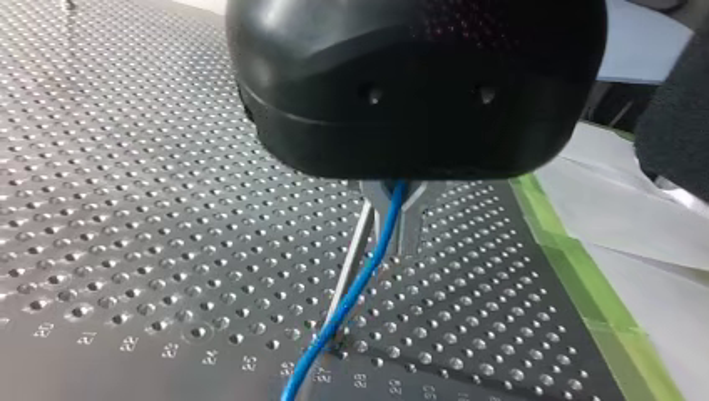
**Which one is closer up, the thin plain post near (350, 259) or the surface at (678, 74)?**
The thin plain post near (350, 259).

